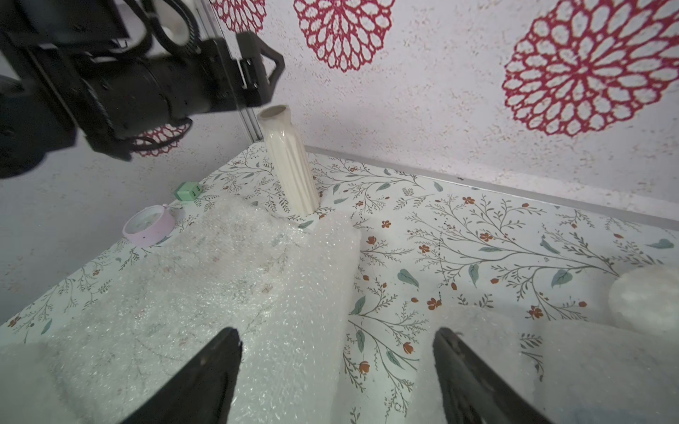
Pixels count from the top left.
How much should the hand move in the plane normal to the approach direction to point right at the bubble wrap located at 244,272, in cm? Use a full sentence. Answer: To line the gripper up with the bubble wrap located at 244,272 in its own frame, it should move 15.4 cm left and 17.5 cm down.
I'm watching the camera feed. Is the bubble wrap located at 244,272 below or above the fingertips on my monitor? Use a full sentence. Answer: The bubble wrap located at 244,272 appears above the fingertips in the frame.
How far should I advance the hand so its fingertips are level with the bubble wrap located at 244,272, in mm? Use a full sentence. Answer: Depth-wise, along the approach, the bubble wrap located at 244,272 lies in front of the fingers by 240 mm.
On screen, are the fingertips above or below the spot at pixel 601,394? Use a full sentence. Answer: In the photo, the fingertips are above the spot at pixel 601,394.
